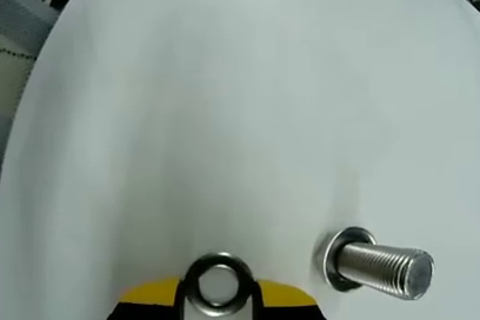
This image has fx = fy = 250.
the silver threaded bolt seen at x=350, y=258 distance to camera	10 cm
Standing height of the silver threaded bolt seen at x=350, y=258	7 cm
